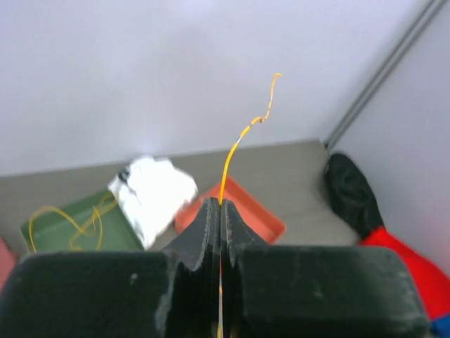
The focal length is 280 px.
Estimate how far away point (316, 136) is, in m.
0.969
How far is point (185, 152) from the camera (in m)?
0.801
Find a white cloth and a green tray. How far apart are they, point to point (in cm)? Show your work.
White cloth: at (157, 189), depth: about 63.8 cm
Green tray: at (53, 232), depth: about 59.3 cm
Offset across the image: about 23.2 cm
Depth offset = 63.8 - 59.3 = 4.5 cm
Total distance = sqrt(offset across the image^2 + depth offset^2) = sqrt(23.2^2 + 4.5^2) = 23.6 cm
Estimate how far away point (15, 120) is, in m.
0.546
